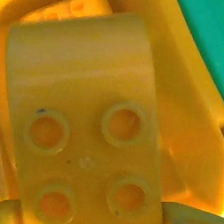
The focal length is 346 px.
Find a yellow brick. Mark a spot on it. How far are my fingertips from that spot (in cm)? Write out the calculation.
Where the fingertips would meet: pixel (90, 220), depth ≈ 9.3 cm
Yellow brick: pixel (86, 121), depth ≈ 7.7 cm
Forward = object depth − fingertip depth = 7.7 − 9.3 = -1.6 cm
Right of the fingertips ≈ -0.1 cm
Down from the fingertips ≈ -2.8 cm
Distance = √(forward² + right² + down²) = √((-1.6)² + (-0.1)² + (-2.8)²) = 3.2 cm
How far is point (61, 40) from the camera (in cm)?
7.8
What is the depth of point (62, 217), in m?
0.080
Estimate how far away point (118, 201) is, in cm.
8.0
